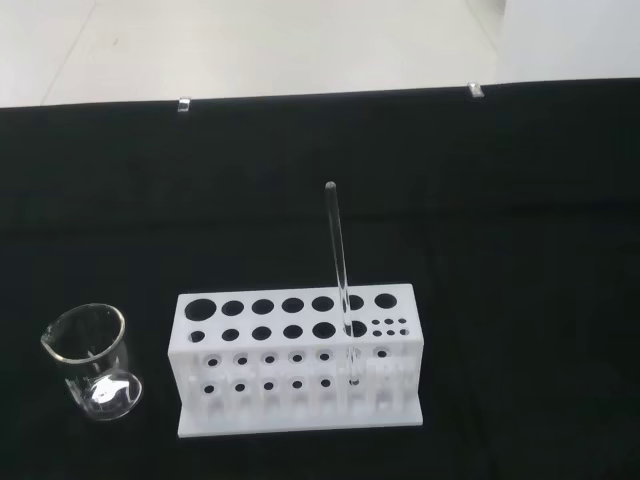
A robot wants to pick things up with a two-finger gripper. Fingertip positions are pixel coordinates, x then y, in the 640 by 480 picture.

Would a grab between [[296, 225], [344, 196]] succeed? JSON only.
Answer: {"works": true}

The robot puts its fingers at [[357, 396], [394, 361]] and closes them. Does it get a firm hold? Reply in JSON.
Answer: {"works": false, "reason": "finger_hits_object"}

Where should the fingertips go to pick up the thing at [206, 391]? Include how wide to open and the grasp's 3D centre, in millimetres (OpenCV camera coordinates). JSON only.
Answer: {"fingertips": [[316, 203], [317, 230]], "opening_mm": 33, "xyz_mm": [-4, -19, 472]}

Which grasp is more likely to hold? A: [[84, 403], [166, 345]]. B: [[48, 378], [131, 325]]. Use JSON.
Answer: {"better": "B", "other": "slips"}

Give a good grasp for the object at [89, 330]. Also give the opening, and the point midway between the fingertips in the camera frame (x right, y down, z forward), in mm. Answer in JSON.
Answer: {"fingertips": [[41, 374], [139, 331]], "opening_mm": 90, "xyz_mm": [-212, 103, 566]}

